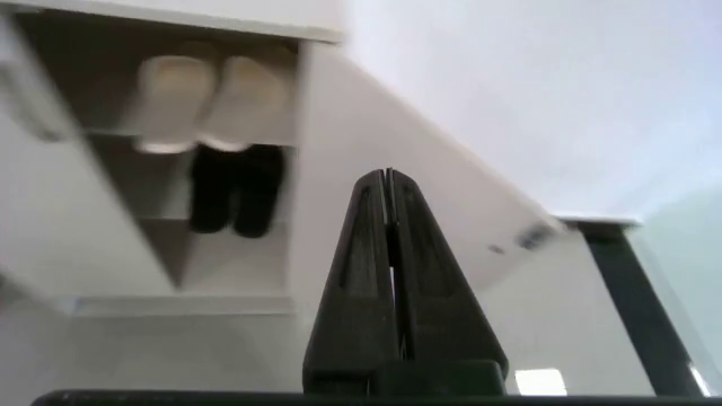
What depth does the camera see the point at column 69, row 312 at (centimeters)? 88.2 centimeters
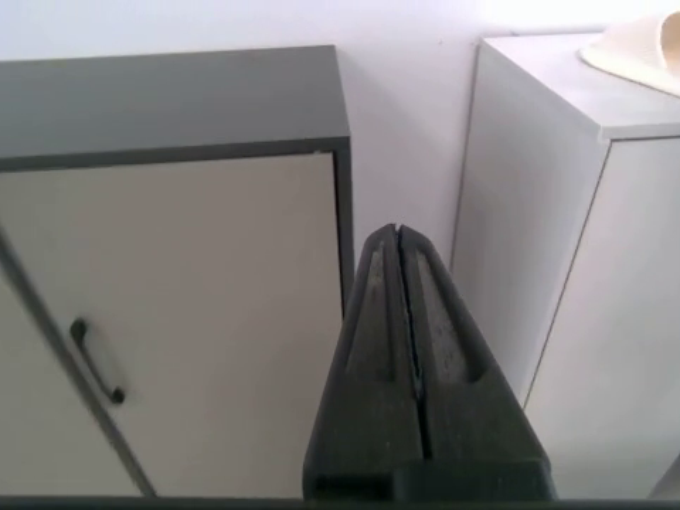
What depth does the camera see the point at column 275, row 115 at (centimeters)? 33.5 centimeters
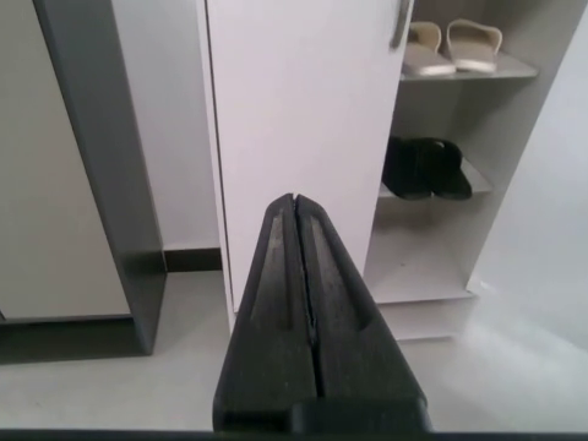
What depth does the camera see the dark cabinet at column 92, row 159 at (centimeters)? 51.6 centimeters
